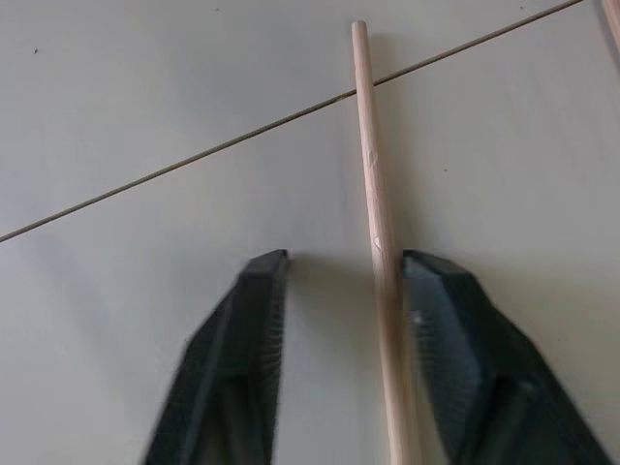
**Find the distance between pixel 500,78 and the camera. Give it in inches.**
about 4.6 inches

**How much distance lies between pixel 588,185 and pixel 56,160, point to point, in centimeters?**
about 16.0 centimeters

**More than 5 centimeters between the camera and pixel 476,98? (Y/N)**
Y

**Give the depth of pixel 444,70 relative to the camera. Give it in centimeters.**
about 11.7 centimeters

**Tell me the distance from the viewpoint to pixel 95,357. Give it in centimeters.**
about 10.4 centimeters

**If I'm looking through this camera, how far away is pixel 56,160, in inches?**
about 4.7 inches

